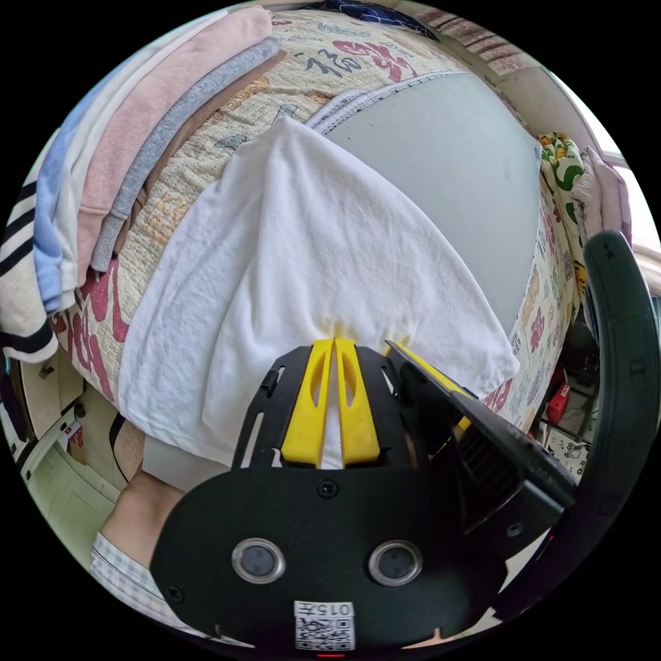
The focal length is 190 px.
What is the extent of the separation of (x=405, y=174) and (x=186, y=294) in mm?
269

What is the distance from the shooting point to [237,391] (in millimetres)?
172

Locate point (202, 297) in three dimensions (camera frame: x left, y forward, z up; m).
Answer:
(0.118, 0.150, 0.036)

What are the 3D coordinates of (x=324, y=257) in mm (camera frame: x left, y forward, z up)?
(7, 168, 72)

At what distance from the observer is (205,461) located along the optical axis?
0.598ft

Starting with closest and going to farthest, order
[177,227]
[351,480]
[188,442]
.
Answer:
[351,480] < [177,227] < [188,442]

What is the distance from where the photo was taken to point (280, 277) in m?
0.161

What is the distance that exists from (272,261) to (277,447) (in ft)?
0.477

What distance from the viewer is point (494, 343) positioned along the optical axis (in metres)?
0.264

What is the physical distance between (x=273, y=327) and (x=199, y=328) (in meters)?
0.072

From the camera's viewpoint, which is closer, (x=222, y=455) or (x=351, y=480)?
(x=351, y=480)

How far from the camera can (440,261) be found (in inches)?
8.03

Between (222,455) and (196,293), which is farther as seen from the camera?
(222,455)

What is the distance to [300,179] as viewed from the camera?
0.475ft

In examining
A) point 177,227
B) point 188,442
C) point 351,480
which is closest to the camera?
point 351,480

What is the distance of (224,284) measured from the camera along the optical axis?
0.498 feet

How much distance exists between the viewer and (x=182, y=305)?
147 mm

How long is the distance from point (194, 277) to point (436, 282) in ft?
0.857

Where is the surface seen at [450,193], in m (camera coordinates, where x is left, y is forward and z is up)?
(-0.163, 0.189, 0.197)

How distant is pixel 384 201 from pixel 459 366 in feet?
0.819

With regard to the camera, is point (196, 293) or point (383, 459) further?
point (196, 293)

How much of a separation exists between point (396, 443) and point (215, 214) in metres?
0.221

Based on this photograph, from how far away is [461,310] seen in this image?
23.0 centimetres
